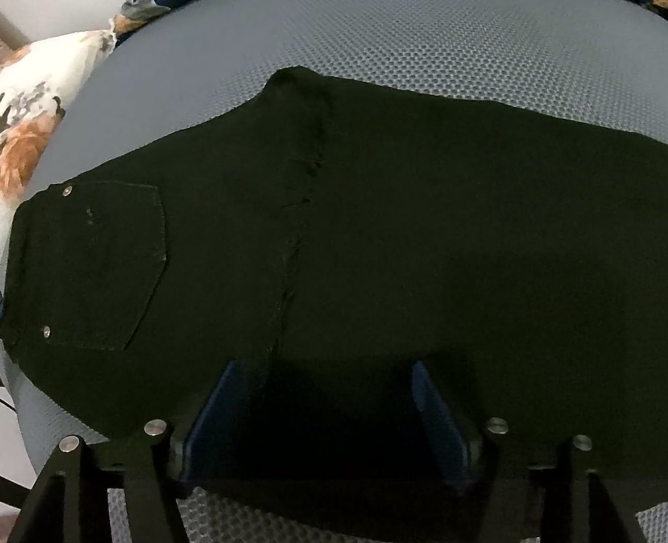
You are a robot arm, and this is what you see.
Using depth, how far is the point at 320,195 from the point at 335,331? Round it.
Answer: 6 centimeters
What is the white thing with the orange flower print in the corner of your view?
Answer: It looks like a pillow or cushion with a floral pattern.
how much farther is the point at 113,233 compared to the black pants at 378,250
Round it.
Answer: 4 centimeters
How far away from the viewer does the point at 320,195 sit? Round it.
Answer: 15 centimeters
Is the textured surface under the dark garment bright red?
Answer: No, the textured surface under the garment is grey.
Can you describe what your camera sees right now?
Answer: A dark garment with a riveted pocket is spread out on a grey textured surface, with my gripper's dark fingers at the bottom and a floral fabric item in the top left corner.
